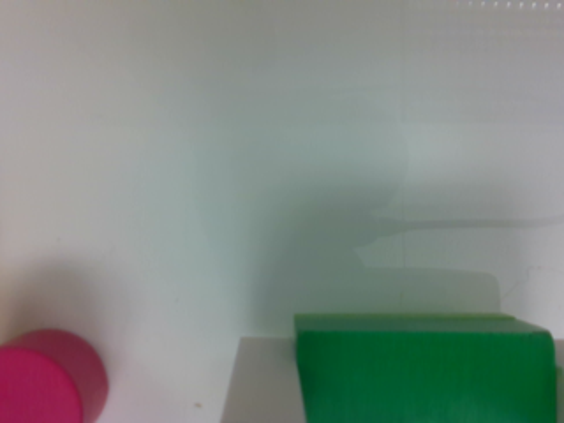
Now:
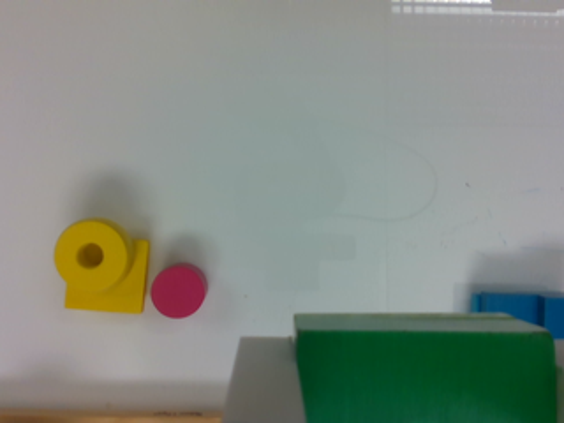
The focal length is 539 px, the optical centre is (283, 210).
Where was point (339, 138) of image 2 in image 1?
[415, 39]
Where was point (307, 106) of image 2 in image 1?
out of view
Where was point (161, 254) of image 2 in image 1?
[3, 308]
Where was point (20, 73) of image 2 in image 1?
out of view
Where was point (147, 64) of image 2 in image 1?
out of view
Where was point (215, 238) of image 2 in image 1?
[131, 270]
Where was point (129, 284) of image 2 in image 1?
out of view
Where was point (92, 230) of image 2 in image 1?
out of view
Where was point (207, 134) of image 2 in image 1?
[111, 30]
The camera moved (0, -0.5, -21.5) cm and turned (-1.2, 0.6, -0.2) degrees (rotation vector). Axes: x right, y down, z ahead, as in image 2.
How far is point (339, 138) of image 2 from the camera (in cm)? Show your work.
Same point in image 1: (415, 39)
Lens distortion: small
Without the rotation = (415, 39) rotated by (1.2, -0.6, 0.2) degrees = (411, 27)
Parallax in y = 27 - 138 = -111 px
Pixels from centre = 27 - 210 = -183 px
Depth = (focal length × move down - pixels from centre × move ahead) / parallax = (539 × (-0.5) - (-183) × (-21.5)) / (-111) = (-269.5 - 3934.5) / (-111) = -4204 / (-111) = 37.9 cm
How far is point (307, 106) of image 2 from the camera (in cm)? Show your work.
Same point in image 1: out of view, so can't triangulate
Depth by eye ≈ 38.3 cm
